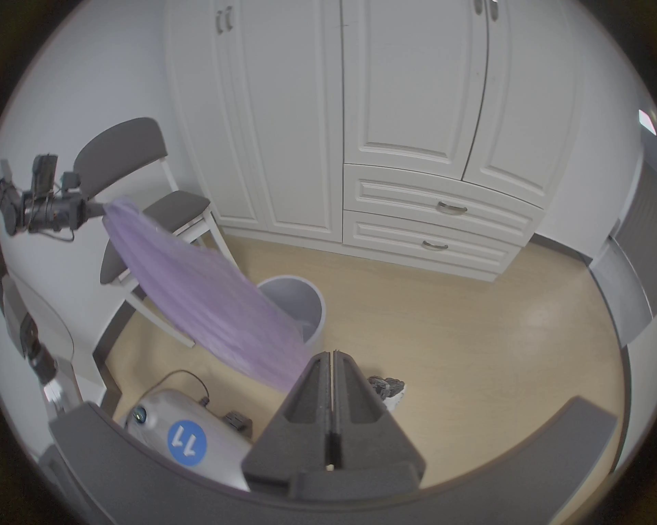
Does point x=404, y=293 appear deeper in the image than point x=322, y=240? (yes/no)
no
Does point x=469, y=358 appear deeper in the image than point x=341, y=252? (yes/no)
no
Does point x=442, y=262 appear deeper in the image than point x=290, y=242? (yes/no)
no
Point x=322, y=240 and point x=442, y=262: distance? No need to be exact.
approximately 574mm
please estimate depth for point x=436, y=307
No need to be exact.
approximately 653mm
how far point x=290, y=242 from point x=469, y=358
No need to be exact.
approximately 964mm
